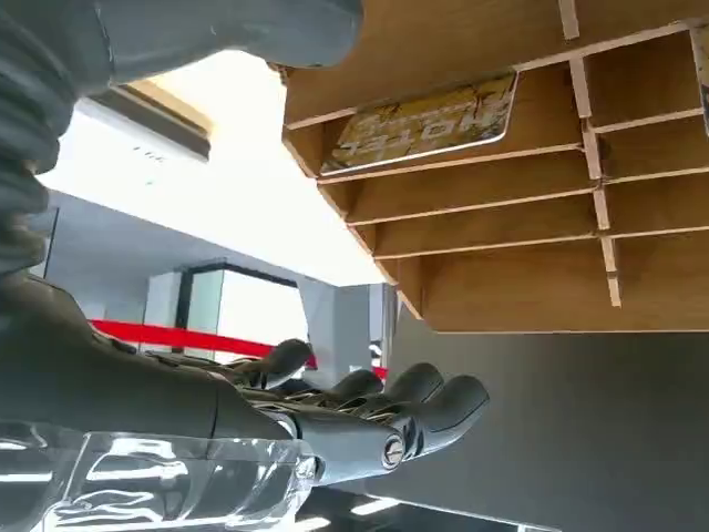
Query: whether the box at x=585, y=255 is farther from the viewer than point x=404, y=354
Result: no
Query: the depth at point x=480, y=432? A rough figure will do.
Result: That's 0.30 meters.
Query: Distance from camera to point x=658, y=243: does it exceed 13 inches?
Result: no
